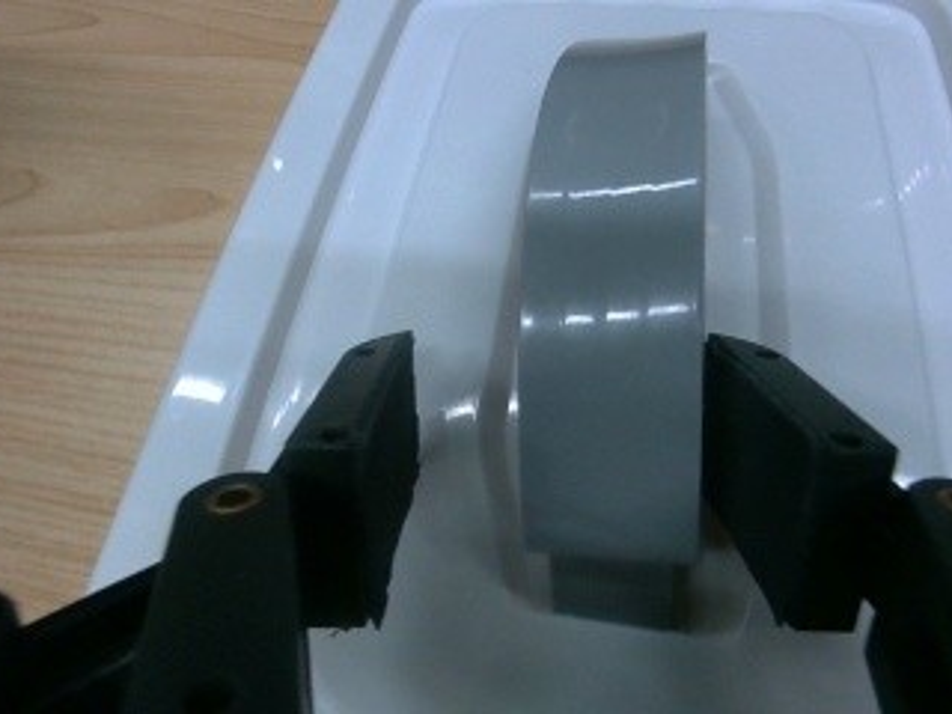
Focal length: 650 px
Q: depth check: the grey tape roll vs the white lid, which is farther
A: the white lid
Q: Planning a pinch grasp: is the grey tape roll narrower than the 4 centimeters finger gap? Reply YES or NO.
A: YES
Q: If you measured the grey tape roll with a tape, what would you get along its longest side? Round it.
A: 9 centimeters
